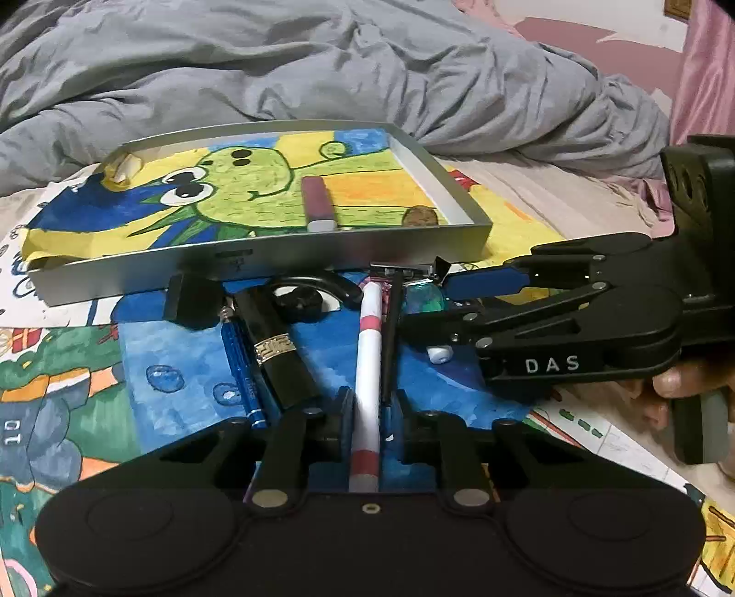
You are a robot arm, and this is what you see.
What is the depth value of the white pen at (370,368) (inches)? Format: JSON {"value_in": 6.3}
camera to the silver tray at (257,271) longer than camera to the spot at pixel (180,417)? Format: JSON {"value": true}
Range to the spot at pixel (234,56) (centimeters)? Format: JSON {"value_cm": 32.4}
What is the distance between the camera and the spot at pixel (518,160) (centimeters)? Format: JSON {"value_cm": 50.2}
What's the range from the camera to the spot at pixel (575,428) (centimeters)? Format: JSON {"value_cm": 16.1}
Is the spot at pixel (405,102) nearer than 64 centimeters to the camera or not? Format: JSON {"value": true}
